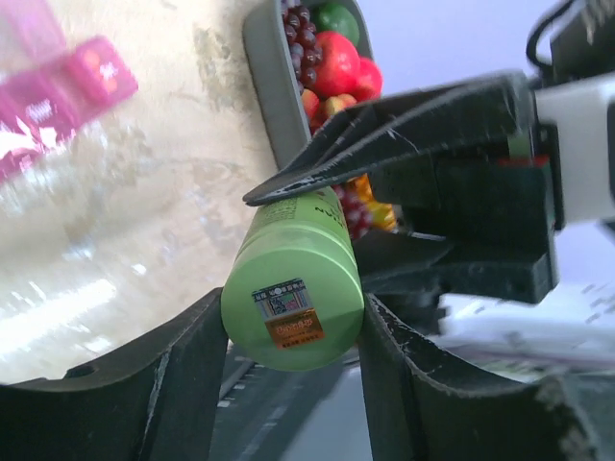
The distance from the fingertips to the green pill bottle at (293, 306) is 0.022 m.
